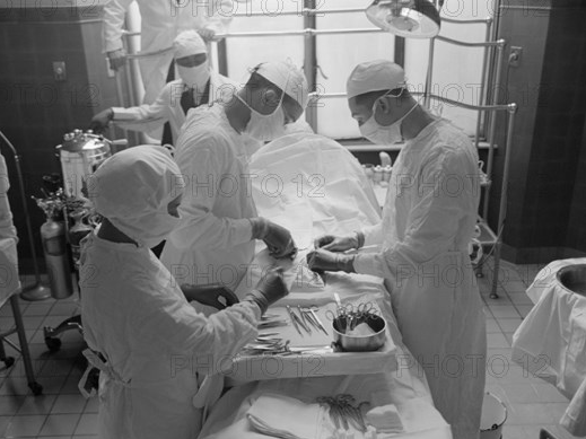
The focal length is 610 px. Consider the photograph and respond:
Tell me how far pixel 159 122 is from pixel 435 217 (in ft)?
7.89

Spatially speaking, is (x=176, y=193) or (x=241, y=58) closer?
(x=176, y=193)

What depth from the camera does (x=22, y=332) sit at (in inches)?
124

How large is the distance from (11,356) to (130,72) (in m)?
2.14

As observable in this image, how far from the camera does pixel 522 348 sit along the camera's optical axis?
106 inches

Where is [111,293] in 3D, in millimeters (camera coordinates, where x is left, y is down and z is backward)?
(479, 196, -1591)

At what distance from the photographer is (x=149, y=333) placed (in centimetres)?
158

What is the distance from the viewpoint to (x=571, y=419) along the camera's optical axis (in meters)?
2.16

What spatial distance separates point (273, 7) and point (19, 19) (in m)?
1.78

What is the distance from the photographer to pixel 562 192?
4465 millimetres

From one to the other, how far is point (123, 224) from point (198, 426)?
66cm

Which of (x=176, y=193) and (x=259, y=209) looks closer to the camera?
(x=176, y=193)

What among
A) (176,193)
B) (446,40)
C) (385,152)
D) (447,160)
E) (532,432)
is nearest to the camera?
(176,193)

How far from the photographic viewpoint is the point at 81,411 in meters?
3.11

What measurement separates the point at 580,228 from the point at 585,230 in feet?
0.12

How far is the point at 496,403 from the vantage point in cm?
264

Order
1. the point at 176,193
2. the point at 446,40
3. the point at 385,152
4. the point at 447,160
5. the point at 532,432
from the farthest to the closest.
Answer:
the point at 385,152
the point at 446,40
the point at 532,432
the point at 447,160
the point at 176,193

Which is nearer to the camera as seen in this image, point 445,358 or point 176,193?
point 176,193

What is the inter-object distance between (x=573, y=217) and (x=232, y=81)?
267 centimetres

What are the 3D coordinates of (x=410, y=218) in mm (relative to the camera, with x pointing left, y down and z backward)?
(-413, -4, -2147)

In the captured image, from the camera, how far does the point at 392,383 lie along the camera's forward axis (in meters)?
1.76

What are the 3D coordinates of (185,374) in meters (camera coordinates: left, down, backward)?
(0.31, 0.44, -1.73)

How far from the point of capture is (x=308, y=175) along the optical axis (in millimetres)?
3434
